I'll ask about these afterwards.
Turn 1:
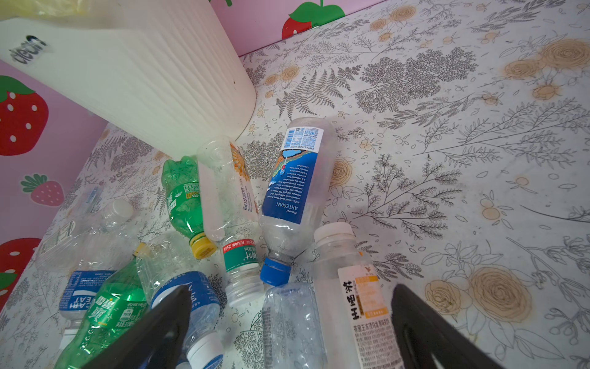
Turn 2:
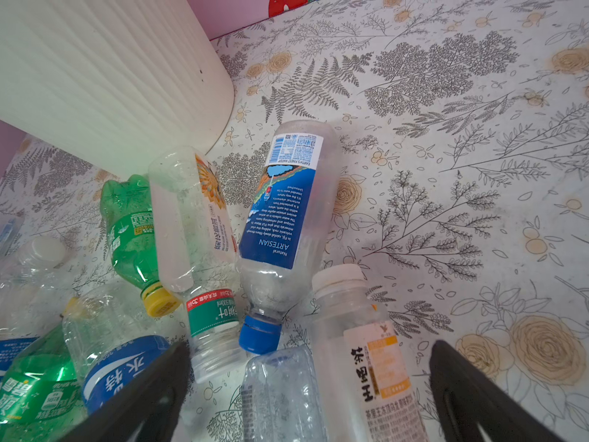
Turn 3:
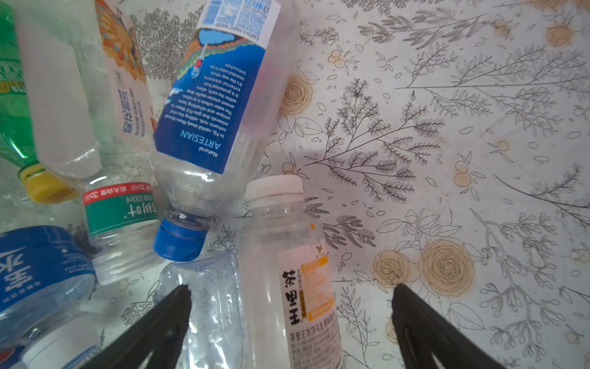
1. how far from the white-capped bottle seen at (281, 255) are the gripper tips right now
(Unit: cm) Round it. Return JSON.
{"answer_cm": 2}
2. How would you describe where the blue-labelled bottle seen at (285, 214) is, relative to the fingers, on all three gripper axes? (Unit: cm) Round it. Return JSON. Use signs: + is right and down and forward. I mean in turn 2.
{"right_cm": -2, "down_cm": 0, "forward_cm": 11}
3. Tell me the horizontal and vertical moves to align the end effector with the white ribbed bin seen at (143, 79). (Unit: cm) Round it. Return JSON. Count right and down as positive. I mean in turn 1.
{"right_cm": -18, "down_cm": -8}
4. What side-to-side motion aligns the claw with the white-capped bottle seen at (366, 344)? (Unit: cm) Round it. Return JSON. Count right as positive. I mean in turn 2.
{"right_cm": 4}
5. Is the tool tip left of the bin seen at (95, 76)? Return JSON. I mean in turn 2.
{"answer": false}
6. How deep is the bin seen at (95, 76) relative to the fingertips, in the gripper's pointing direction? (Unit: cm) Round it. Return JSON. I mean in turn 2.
{"answer_cm": 19}
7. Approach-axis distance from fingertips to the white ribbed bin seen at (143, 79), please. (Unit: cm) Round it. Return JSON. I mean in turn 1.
{"answer_cm": 21}
